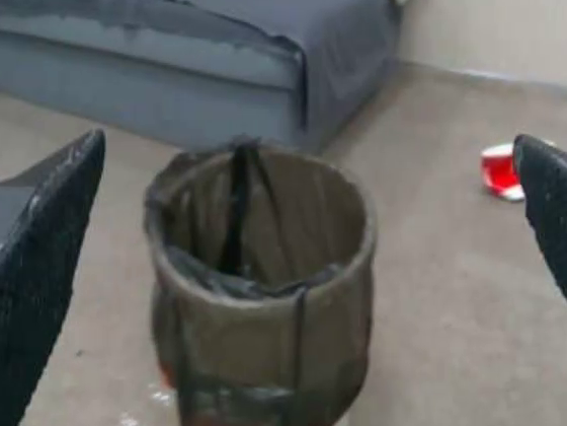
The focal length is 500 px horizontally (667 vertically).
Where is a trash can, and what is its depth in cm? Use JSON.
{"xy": [264, 307], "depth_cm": 42.7}
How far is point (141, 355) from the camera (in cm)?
74.7
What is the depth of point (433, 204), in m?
1.014
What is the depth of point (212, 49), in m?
1.089
